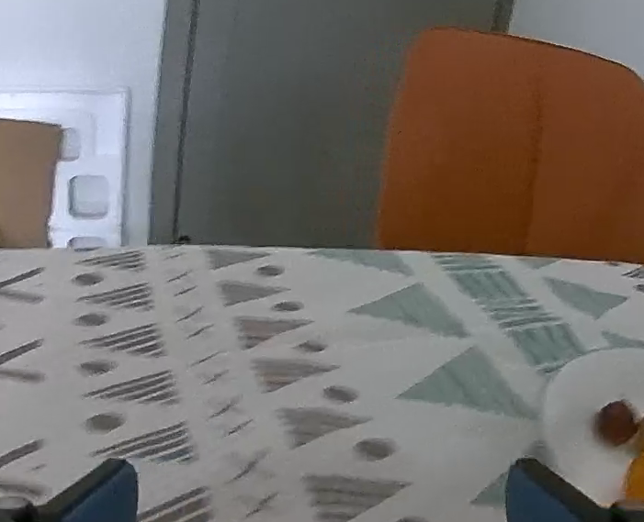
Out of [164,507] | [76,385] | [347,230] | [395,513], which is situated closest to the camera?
[164,507]

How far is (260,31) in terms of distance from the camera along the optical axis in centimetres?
160.4

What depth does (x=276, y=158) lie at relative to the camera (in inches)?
69.47

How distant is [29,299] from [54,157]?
1.27 metres

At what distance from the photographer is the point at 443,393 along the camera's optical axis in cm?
38.9

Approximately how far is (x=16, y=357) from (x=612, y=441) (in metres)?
0.34

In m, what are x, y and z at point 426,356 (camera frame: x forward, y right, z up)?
(0.421, 0.065, -0.059)

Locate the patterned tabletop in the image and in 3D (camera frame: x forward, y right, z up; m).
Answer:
(186,338), at (0.400, -0.081, -0.045)

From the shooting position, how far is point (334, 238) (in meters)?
1.91

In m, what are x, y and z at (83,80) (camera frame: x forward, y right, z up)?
(1.551, -0.576, 0.444)

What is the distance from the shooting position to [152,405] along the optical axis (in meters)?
0.34

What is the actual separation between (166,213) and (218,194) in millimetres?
144

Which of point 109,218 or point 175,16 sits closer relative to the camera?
point 175,16

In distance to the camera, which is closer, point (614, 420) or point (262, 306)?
point (614, 420)

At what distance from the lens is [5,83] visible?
1.50m

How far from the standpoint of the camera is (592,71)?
2.807ft

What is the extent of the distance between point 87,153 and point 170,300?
1.30m

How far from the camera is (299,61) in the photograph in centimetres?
166.7
